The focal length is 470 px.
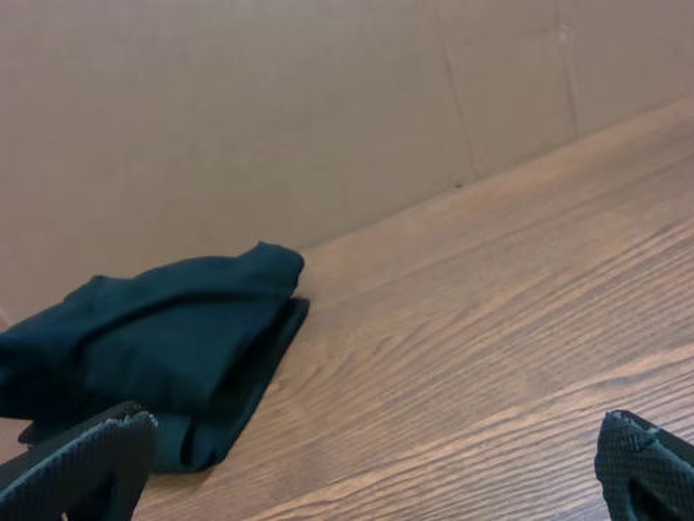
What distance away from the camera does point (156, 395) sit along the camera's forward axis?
1.158 feet

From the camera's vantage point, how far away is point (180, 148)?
1.897ft

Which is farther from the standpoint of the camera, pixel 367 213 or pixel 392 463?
pixel 367 213

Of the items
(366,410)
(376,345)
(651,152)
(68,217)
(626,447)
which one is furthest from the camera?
(68,217)

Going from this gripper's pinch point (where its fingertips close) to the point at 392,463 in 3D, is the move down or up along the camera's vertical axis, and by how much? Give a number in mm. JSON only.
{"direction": "down", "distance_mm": 95}

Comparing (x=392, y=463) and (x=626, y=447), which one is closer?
(x=626, y=447)

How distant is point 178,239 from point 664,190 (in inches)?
22.14

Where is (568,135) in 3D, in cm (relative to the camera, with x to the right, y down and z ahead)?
(29.8, -16.8, 60.9)

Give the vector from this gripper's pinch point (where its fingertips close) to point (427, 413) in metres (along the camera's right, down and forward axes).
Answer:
(0.050, 0.071, 0.225)

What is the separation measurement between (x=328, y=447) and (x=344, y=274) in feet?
0.785

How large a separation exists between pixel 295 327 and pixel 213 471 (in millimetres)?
152

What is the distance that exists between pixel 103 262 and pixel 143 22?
0.300 meters

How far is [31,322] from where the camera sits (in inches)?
14.91

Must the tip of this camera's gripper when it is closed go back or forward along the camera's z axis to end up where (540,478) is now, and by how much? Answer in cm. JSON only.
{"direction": "forward", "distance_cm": 15.4}

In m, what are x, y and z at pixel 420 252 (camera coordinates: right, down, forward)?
(0.081, -0.009, 0.514)

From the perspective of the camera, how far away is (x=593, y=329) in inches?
12.70

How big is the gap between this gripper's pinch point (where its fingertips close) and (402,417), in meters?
0.245

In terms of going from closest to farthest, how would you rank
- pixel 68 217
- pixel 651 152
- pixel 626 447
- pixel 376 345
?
pixel 626 447 < pixel 376 345 < pixel 651 152 < pixel 68 217

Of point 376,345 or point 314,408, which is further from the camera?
point 376,345

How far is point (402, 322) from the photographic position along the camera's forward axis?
41.8cm

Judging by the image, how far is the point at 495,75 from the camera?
57.0 cm

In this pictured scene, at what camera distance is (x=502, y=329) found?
36.0 centimetres

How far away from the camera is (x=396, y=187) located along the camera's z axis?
621mm

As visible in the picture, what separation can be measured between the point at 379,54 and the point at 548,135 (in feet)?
0.817

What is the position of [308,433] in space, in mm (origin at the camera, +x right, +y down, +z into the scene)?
(-28, 128, 349)

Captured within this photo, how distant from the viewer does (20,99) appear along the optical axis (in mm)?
544

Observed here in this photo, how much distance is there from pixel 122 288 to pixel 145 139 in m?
0.235
